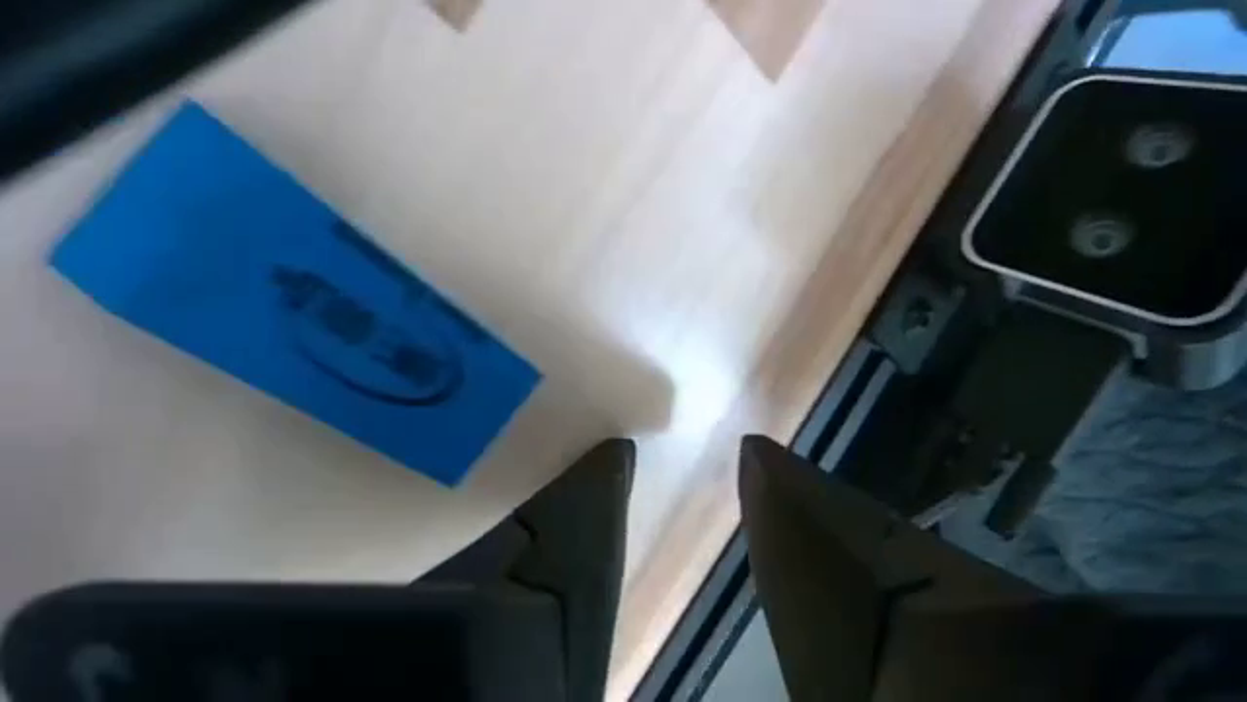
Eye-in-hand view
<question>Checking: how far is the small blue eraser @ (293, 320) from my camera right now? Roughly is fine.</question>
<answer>The estimated depth of the small blue eraser @ (293, 320) from the camera is 6 cm.</answer>
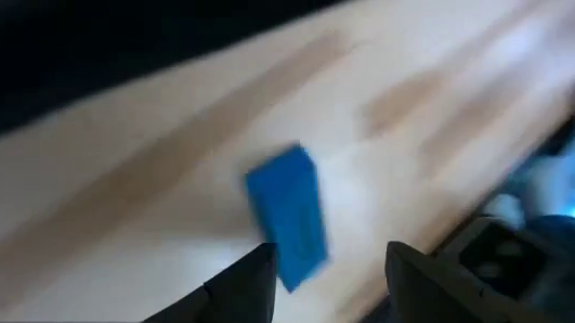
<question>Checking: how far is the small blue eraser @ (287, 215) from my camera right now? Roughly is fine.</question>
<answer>The estimated depth of the small blue eraser @ (287, 215) from the camera is 11 cm.</answer>
